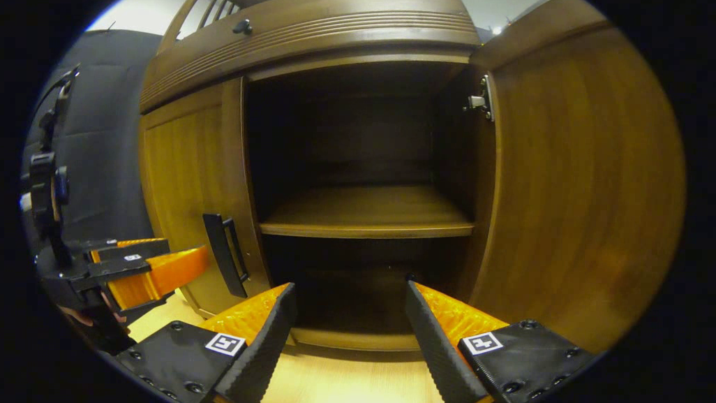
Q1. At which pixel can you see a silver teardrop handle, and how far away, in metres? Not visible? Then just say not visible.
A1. not visible

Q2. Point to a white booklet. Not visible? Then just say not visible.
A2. not visible

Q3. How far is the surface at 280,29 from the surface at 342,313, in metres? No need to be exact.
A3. distance from the surface at 280,29 to the surface at 342,313 is roughly 0.55 metres

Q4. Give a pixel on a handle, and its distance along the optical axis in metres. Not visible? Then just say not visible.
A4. 223,255, 0.25 metres

